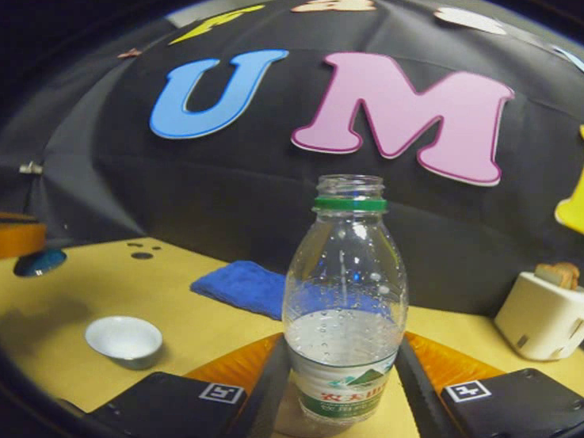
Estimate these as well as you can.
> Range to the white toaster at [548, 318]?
It's 10.5 in away.
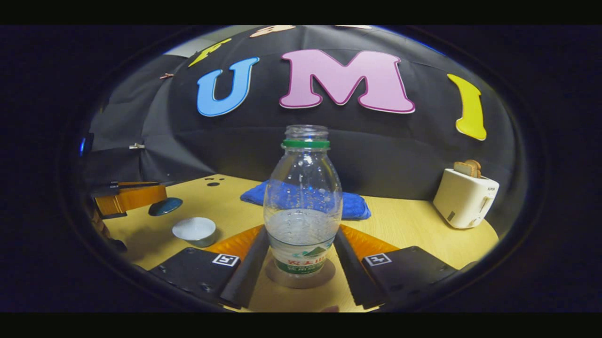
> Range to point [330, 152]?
It's 21.5 in away.
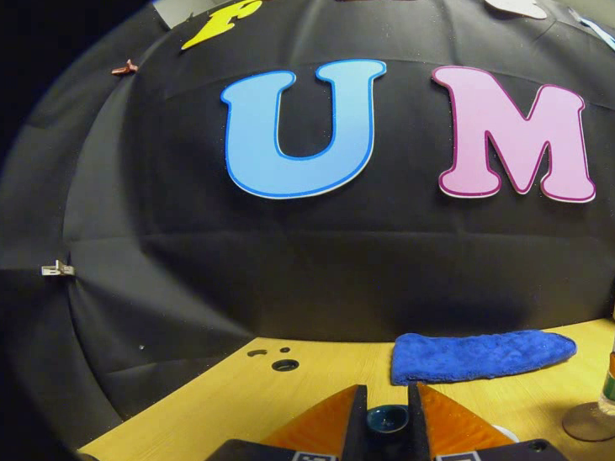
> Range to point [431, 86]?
It's 15.6 in away.
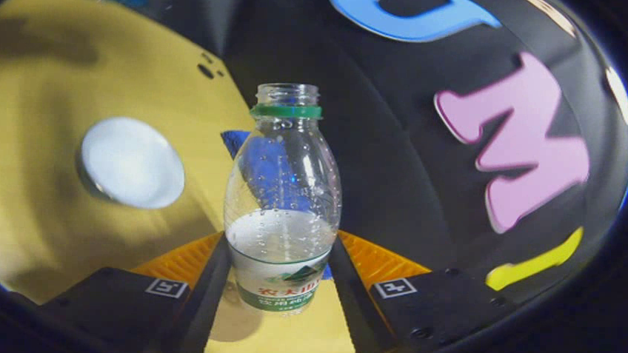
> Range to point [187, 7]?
It's 19.5 in away.
